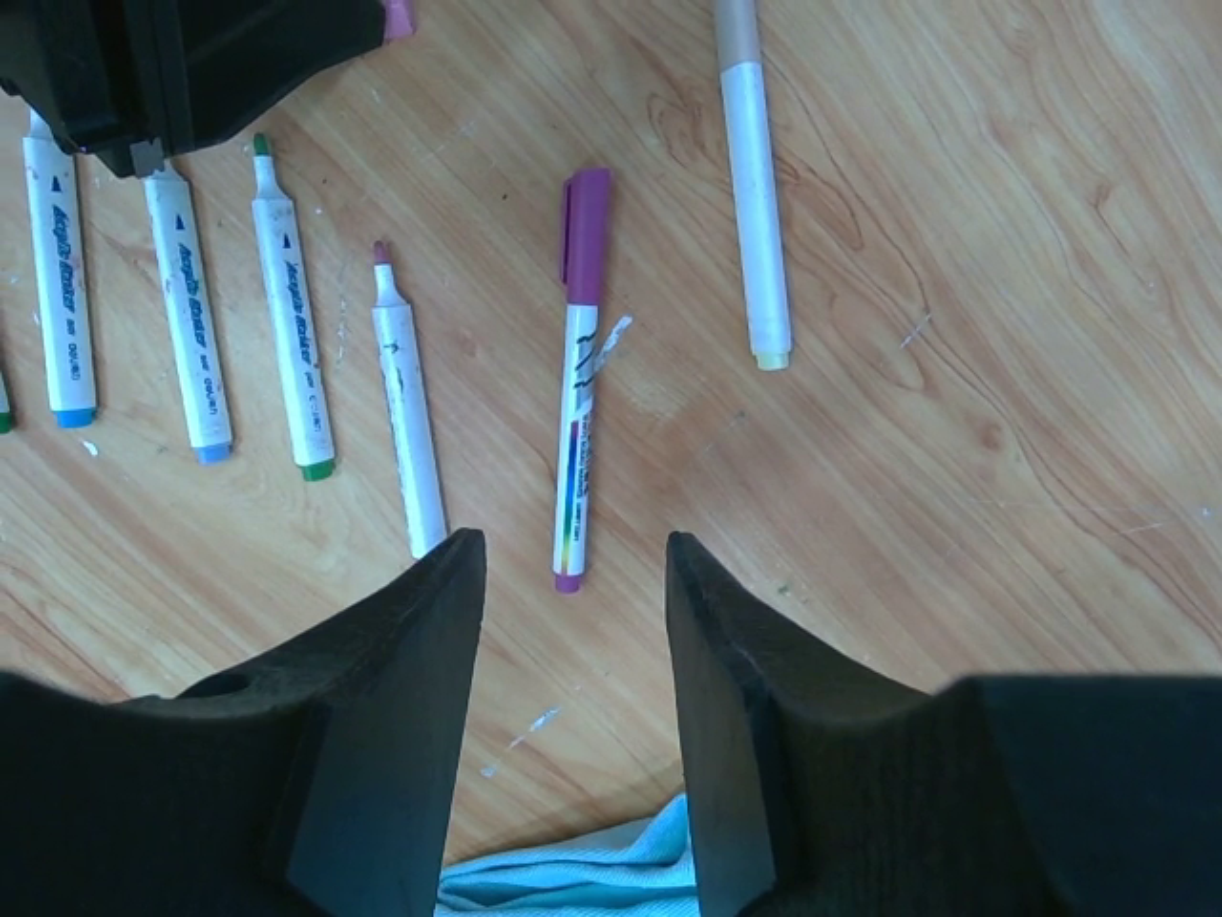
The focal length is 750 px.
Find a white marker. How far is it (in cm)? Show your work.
Location: (277, 234)
Opposite edges: (261, 134), (318, 481)
Size in pixels = √((318 - 261)² + (481 - 134)²) = 352 px
Real size ≈ 11.3 cm
Distance = focal length · real size / size in pixels = 750 · 11.3 / 352 = 24.1 cm
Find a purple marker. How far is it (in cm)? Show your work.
Location: (587, 191)
Opposite edges: (561, 591), (588, 171)
Size in pixels = √((588 - 561)² + (591 - 171)²) = 421 px
Real size ≈ 14.0 cm
Distance = focal length · real size / size in pixels = 750 · 14.0 / 421 = 24.9 cm
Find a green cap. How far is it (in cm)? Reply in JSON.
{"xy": [316, 472], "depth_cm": 25.2}
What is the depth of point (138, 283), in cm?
24.9
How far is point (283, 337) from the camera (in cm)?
24.1
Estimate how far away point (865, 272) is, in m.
0.244
